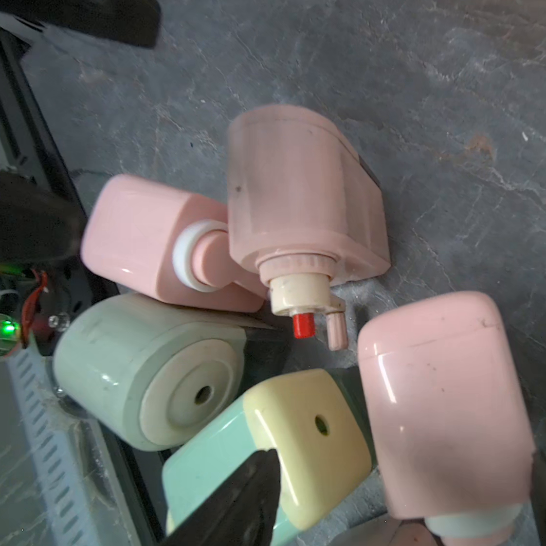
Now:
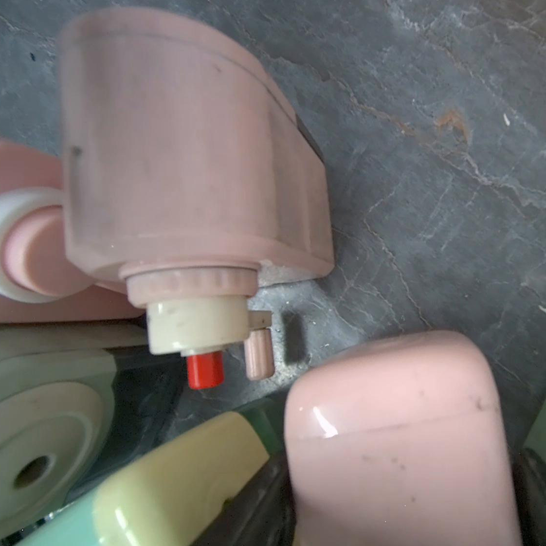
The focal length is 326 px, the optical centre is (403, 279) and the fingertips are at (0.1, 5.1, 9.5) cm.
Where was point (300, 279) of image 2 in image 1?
[365, 277]
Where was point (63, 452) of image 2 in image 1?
[218, 387]
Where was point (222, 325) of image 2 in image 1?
[314, 292]
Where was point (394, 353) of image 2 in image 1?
[426, 300]
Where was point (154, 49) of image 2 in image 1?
[276, 127]
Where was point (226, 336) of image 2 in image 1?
[316, 300]
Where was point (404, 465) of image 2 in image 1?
[435, 367]
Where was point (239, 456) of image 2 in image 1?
[325, 394]
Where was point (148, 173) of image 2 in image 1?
[273, 196]
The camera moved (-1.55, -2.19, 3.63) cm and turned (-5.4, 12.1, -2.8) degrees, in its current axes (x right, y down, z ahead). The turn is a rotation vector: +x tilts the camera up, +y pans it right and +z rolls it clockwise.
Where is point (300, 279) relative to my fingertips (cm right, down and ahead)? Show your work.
In image 1: (365, 277)
Lens distortion: small
Corrected for the turn = (365, 277) rotated by (5.4, -12.1, 2.8) degrees = (293, 241)
Disparity in y = 241 - 279 = -38 px
Pixels from centre = 241 - 279 = -38 px
Depth = (focal length * move down - pixels from centre * move ahead) / disparity = (326 * (-2.19) - (-38) * 3.63) / (-38) = (-713.94 - (-137.94)) / (-38) = -576 / (-38) = 15.2 cm
Right of the camera = (x - centre x) * depth / focal length = (300 - 403) * 15.2 / 326 = -4.8 cm
Down from the camera = (y - centre y) * depth / focal length = (279 - 279) * 15.2 / 326 = 0.0 cm
Offset = (right, down, depth) - fingertips = (-4.8, 0.0, 15.2) - (0.1, 5.1, 9.5) = (-4.9, -5.1, 5.7) cm
If I closed now, would that point be between the fingertips? no
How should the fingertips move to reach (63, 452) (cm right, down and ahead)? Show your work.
In image 1: (218, 387)
Lens distortion: small
Corrected for the turn = (218, 387) rotated by (5.4, -12.1, 2.8) degrees = (115, 356)
Disparity in y = 356 - 452 = -96 px
Pixels from centre = 356 - 279 = 77 px
Depth = (focal length * move down - pixels from centre * move ahead) / disparity = (326 * (-2.19) - 77 * 3.63) / (-96) = (-713.94 - 279.51) / (-96) = -993.45 / (-96) = 10.3 cm
Right of the camera ~ -10.8 cm
Down from the camera ~ 5.2 cm
Offset = (right, down, depth) - fingertips = (-10.8, 5.2, 10.3) - (0.1, 5.1, 9.5) = (-10.9, 0.1, 0.8) cm
If I closed now, would that point be between the fingertips? no
